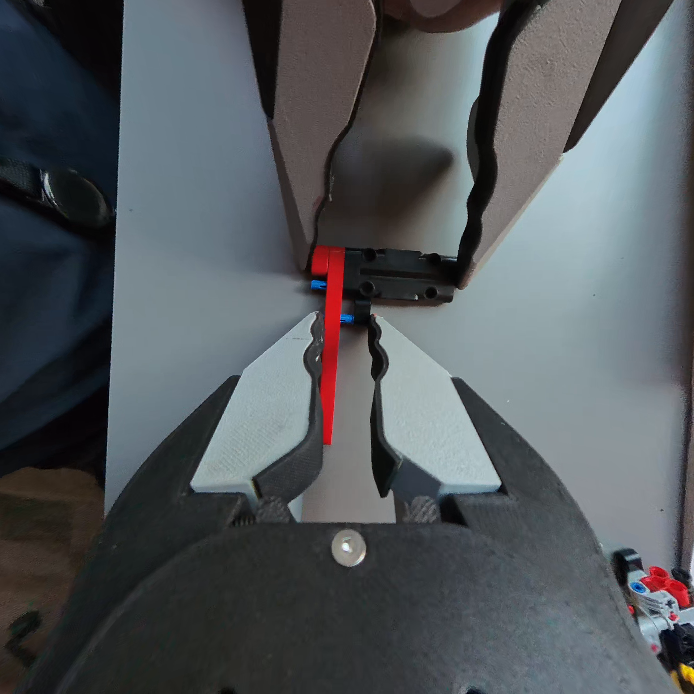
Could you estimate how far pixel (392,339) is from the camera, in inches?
The depth of pixel (392,339) is 4.5 in.
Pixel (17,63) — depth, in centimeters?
Measured from the camera, pixel (17,63) is 14.2 cm away.
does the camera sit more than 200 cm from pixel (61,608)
no
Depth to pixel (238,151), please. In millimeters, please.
The z-distance from the camera to pixel (238,151) is 145 mm.
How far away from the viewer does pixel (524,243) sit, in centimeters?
Pixel (524,243) is at a depth of 15.2 cm.
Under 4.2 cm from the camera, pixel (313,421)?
no
